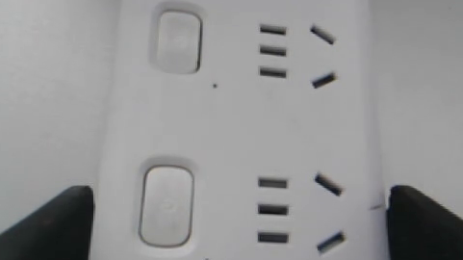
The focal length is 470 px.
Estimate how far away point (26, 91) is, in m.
0.134
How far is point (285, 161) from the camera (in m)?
0.117
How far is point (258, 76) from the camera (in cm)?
12.2
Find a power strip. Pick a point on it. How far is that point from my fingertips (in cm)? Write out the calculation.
Where the fingertips would meet: pixel (244, 239), depth ≈ 12.0 cm
Power strip: pixel (238, 252), depth ≈ 10.8 cm
Forward = object depth − fingertip depth = 10.8 − 12.0 = -1.2 cm
Right of the fingertips ≈ -0.2 cm
Down from the fingertips ≈ 0.0 cm
Distance = √(forward² + right² + down²) = √((-1.2)² + (-0.2)² + 0.0²) = 1.2 cm
